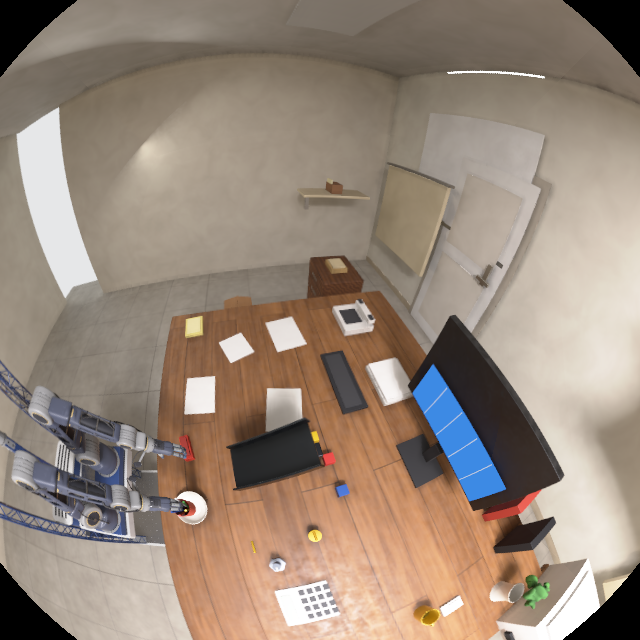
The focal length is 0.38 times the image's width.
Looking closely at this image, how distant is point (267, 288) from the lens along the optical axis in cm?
326.1

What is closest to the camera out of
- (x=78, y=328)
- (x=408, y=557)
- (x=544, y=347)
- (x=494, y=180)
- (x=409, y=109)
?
(x=408, y=557)

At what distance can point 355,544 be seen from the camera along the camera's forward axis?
2.372ft

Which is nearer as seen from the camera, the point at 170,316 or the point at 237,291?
the point at 170,316

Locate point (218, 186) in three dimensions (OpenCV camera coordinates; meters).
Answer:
(-1.312, -1.725, 2.609)

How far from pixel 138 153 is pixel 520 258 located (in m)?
4.211

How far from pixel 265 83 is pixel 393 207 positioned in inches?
89.49

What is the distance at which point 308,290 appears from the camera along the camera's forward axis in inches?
117.68

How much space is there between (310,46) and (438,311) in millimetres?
3387

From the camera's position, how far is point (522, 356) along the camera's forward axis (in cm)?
156.5

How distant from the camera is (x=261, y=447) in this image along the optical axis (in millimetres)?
806

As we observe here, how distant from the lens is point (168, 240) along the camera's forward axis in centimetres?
283.9

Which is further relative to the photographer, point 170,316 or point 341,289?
point 170,316

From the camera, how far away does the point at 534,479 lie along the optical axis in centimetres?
42.2

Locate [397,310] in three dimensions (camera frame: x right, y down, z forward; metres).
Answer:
(1.052, -0.129, 3.169)

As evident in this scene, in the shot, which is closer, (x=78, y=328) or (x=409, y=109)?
(x=409, y=109)

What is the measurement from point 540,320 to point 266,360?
211.0 cm

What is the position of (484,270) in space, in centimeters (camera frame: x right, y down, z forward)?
(150.9, -45.4, 183.4)

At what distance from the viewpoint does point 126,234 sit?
2505 millimetres

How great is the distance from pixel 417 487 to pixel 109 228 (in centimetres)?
428.3

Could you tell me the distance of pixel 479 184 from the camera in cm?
162.9

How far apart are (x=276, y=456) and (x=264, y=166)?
3133 millimetres

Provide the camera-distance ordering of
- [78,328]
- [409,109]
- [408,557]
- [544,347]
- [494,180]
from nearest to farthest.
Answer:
[408,557] → [544,347] → [494,180] → [409,109] → [78,328]
